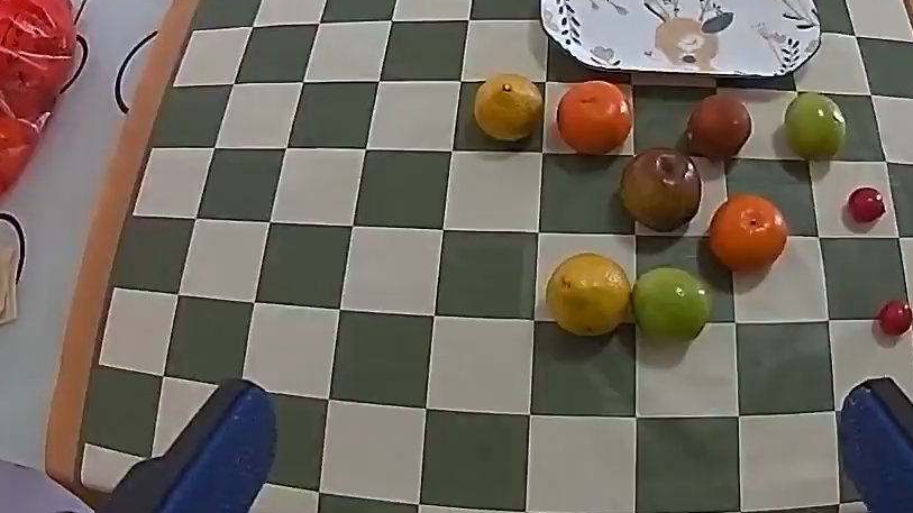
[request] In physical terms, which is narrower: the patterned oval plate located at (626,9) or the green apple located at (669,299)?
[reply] the green apple
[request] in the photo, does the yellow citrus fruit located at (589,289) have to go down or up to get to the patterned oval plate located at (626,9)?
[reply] up
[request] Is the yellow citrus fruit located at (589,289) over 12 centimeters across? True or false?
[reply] false
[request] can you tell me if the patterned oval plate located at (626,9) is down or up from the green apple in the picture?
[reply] up
